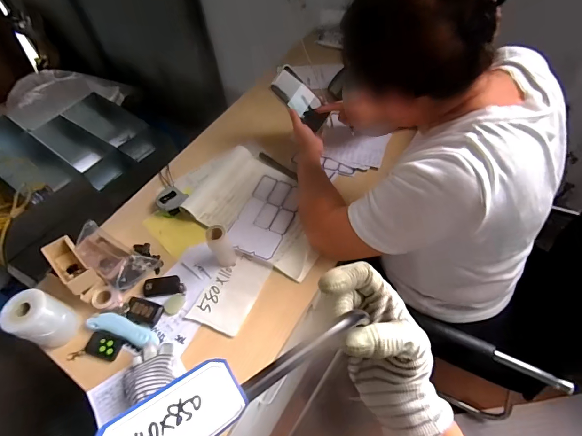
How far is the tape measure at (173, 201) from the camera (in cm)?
76.2
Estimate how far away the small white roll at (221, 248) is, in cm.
64.3
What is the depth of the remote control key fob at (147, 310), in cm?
63.1
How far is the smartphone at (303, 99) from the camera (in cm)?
77.9
